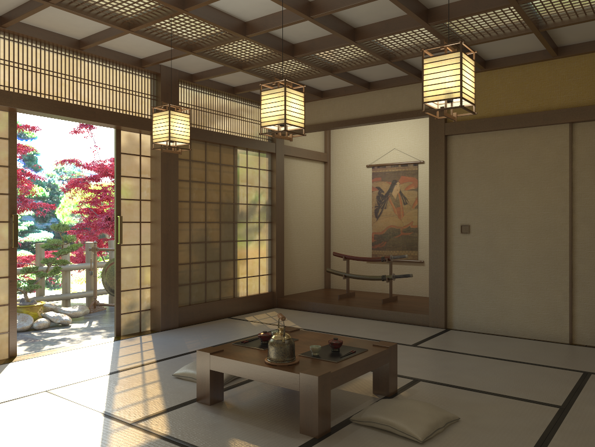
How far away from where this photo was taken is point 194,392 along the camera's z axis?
12.1ft

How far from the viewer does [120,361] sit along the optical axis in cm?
450

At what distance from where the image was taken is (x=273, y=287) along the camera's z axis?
7455 mm

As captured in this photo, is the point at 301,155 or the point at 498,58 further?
the point at 301,155

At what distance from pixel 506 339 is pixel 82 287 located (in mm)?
9280

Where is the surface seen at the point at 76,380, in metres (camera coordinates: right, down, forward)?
(-1.70, 1.21, 3.97)

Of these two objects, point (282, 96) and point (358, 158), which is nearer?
point (282, 96)

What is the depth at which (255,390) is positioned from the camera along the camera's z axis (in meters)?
3.72

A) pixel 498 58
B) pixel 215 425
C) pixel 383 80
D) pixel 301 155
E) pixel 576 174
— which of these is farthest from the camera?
pixel 301 155

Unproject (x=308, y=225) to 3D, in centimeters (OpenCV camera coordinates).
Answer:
(18, 3, 820)

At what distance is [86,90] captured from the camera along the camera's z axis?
516cm

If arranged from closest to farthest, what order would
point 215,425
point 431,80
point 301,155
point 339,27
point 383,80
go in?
point 431,80 → point 215,425 → point 339,27 → point 383,80 → point 301,155

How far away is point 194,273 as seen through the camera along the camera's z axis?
6.31 m

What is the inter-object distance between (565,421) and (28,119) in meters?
11.1

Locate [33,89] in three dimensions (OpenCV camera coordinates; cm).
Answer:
(-243, -123, 475)

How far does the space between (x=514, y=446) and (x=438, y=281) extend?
10.7 feet

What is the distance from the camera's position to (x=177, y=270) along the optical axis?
5.98m

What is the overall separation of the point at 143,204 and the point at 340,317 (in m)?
2.82

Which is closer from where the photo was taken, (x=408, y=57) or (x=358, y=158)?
(x=408, y=57)

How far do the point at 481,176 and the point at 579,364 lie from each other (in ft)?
7.25

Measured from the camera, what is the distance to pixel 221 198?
6682mm

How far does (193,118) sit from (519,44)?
370cm

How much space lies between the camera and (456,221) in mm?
5924
